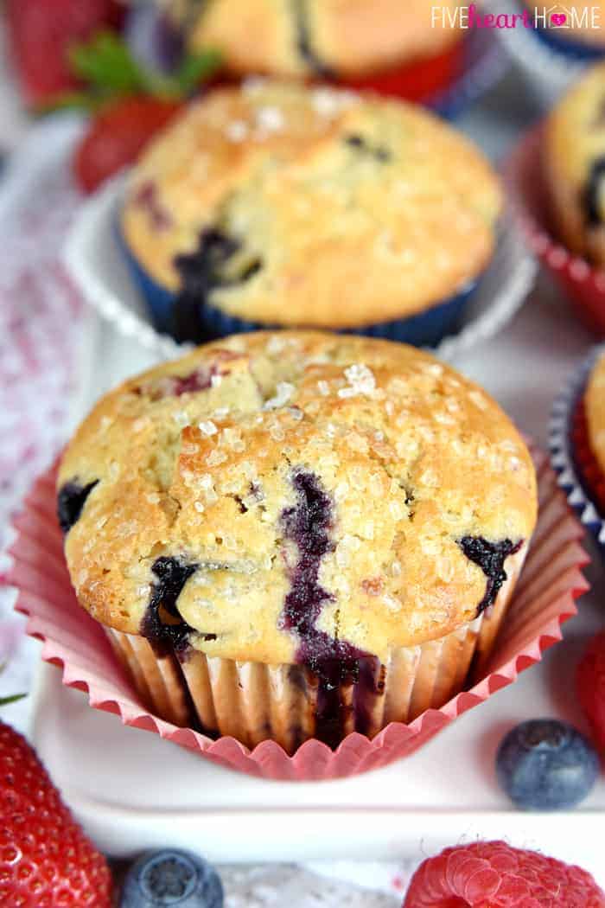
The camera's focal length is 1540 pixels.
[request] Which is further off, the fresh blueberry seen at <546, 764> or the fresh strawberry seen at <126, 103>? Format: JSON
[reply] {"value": "fresh strawberry"}
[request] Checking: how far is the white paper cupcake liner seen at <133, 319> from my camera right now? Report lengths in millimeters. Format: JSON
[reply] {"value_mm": 277}
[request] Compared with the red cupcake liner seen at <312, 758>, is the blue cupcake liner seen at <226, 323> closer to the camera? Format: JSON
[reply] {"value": false}
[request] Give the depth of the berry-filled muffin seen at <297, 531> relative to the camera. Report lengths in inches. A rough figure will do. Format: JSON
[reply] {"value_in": 8}
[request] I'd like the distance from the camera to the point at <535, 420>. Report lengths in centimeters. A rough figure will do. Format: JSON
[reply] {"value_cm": 27}
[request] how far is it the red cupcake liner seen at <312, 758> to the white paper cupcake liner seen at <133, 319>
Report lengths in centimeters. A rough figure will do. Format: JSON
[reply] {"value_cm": 10}
